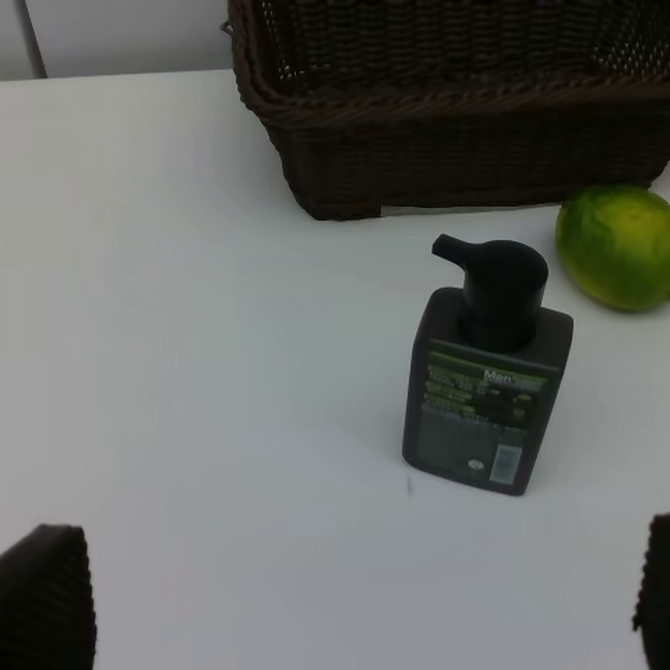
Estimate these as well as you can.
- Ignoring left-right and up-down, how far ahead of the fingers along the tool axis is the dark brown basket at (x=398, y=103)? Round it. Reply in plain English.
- Measured along the approach axis, the fingertips are short of the dark brown basket at (x=398, y=103) by 37 centimetres.
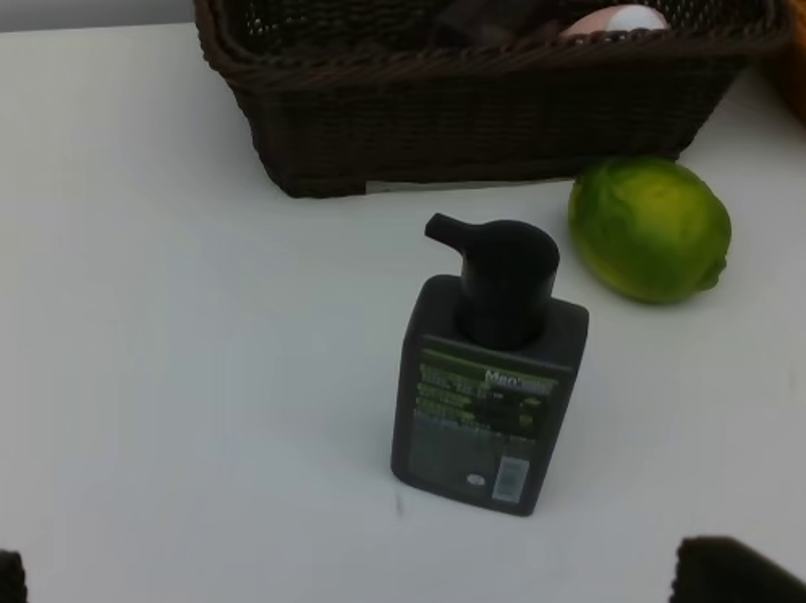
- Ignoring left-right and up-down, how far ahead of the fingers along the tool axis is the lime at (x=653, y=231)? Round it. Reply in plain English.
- Measured along the approach axis, the fingertips are short of the lime at (x=653, y=231) by 34 centimetres.
